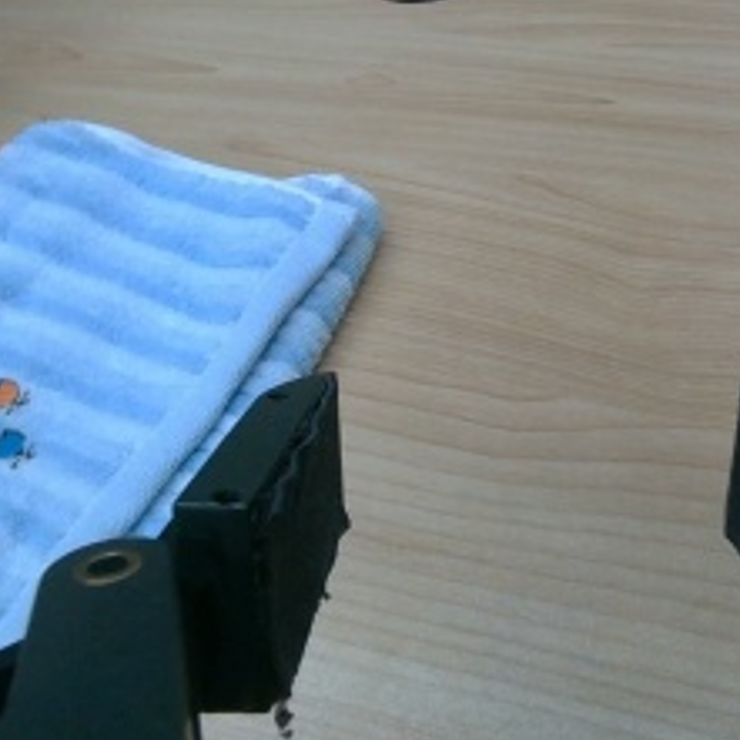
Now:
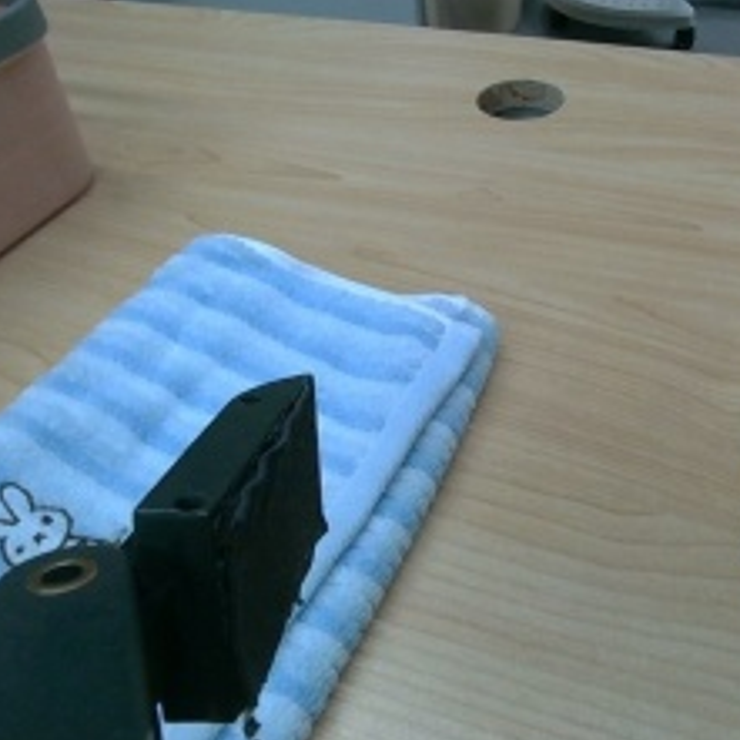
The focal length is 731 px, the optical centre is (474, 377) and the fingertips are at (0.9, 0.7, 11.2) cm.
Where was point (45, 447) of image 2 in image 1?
out of view
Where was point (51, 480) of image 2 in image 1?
out of view
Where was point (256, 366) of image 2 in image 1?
[98, 262]
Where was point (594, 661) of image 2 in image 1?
[480, 559]
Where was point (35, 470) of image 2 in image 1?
out of view
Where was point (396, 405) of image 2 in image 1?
[255, 293]
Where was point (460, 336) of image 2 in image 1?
[332, 216]
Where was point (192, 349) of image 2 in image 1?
[22, 247]
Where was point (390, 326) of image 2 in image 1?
[252, 210]
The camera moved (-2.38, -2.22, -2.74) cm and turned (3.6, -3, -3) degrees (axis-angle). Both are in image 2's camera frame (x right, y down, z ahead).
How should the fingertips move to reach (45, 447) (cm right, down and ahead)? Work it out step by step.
In image 1: out of view, so can't triangulate
Depth ~ 22.0 cm
Right of the camera = (x - centre x) * depth / focal length = (45 - 474) * 22.0 / 731 = -12.9 cm
Down from the camera = (y - centre y) * depth / focal length = (447 - 377) * 22.0 / 731 = 2.1 cm
From the fingertips = (right, down, depth) - fingertips = (-12.9, 2.1, 22.0) - (0.9, 0.7, 11.2) = (-13.8, 1.4, 10.8) cm
Would the fingertips close on that exact spot? no
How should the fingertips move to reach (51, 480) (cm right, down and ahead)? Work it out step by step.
In image 1: out of view, so can't triangulate
Depth ~ 21.5 cm
Right of the camera = (x - centre x) * depth / focal length = (51 - 474) * 21.5 / 731 = -12.4 cm
Down from the camera = (y - centre y) * depth / focal length = (480 - 377) * 21.5 / 731 = 3.0 cm
From the fingertips = (right, down, depth) - fingertips = (-12.4, 3.0, 21.5) - (0.9, 0.7, 11.2) = (-13.3, 2.3, 10.3) cm
Would the fingertips close on that exact spot? no
